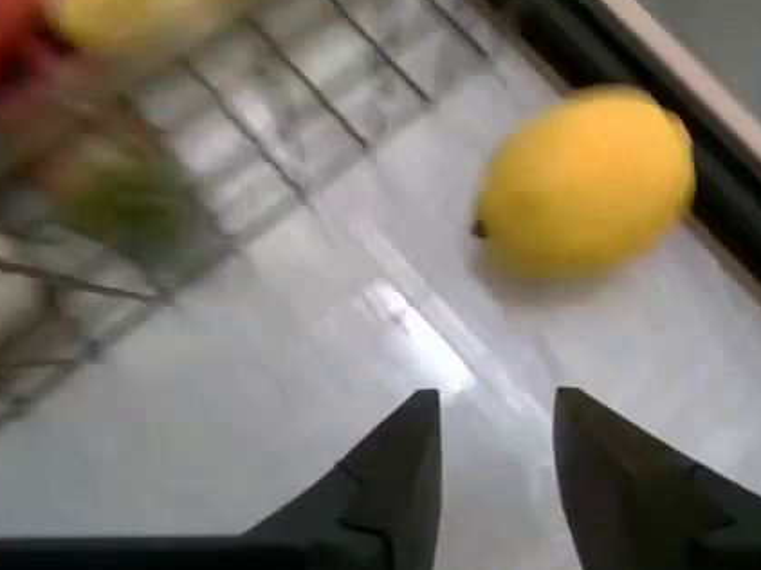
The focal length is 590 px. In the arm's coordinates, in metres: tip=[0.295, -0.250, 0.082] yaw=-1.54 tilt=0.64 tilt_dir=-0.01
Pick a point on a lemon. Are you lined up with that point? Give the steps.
Lemon: at (588, 181)
Where the gripper would land if it went straight down: (464, 447)
Offset right in the image ≈ 0.035 m
Offset up in the image ≈ 0.076 m
Image right, in the arm's axes = (cos(yaw), sin(yaw)) = (cos(-1.54), sin(-1.54)) = (0.031, -1.000)
Image up, in the arm's axes = (-sin(yaw), cos(yaw)) = (1.000, 0.031)
Move = offset right * image right + offset up * image up = 0.035 * (0.031, -1.000) + 0.076 * (1.000, 0.031) = (0.077, -0.033) m
Target = tip + move = (0.295, -0.250) + (0.077, -0.033) = (0.372, -0.283) m
Length of the move = sqrt(0.077^2 + (-0.033)^2) = 0.084 m
Lined up (within 0.02 m)? 0.084 >= 0.02, so no
